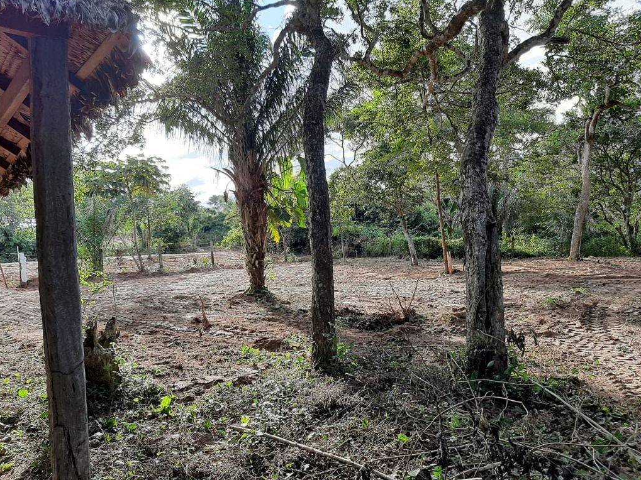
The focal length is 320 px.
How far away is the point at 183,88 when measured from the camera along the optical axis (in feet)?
23.3

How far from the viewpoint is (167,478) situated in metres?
2.33

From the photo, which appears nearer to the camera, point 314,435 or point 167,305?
point 314,435

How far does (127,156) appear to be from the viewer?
14.8 m

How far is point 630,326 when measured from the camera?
5.23 meters

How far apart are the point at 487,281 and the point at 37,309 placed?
10.1 metres

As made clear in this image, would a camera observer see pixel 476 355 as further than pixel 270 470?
Yes

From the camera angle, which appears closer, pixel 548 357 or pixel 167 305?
pixel 548 357

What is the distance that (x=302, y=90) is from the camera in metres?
7.04

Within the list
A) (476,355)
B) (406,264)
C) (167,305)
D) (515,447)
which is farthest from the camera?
(406,264)

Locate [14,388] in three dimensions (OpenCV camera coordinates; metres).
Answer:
(-3.40, 1.66, 3.58)

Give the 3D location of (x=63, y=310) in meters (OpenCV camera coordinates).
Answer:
(-1.63, 0.45, 2.04)

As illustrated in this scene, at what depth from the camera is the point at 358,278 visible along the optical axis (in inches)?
494

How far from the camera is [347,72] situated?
6.32 metres

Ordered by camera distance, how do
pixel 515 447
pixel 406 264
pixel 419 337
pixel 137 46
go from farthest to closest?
pixel 406 264 > pixel 419 337 > pixel 137 46 > pixel 515 447

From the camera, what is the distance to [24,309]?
8.16m

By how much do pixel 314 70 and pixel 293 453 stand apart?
14.4ft

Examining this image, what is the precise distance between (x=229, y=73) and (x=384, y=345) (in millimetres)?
5877

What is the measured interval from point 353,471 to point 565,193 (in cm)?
1688

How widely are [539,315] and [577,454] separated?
14.7 ft

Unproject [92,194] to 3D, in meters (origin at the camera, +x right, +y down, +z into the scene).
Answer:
(-9.57, -1.92, 13.52)

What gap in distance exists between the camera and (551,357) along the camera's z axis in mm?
4268

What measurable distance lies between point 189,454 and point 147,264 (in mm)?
17243
